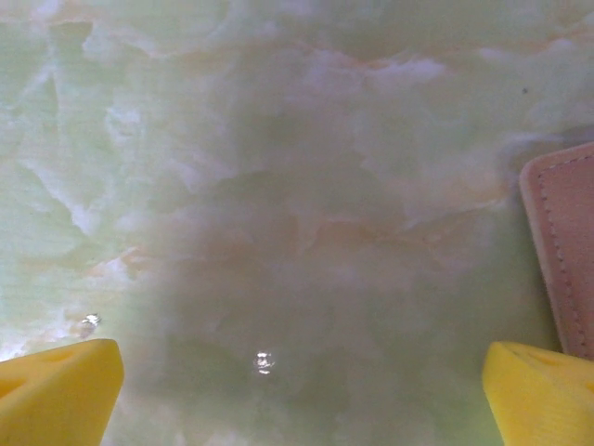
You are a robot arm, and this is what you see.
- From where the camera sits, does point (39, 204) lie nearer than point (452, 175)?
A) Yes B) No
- B) No
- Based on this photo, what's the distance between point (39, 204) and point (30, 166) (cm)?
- 1.3 cm
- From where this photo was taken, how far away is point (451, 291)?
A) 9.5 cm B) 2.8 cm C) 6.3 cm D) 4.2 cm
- A) 9.5 cm
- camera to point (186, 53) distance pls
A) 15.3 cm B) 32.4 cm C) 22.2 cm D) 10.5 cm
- D) 10.5 cm
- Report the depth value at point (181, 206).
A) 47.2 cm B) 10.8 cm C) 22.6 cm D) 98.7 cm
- B) 10.8 cm
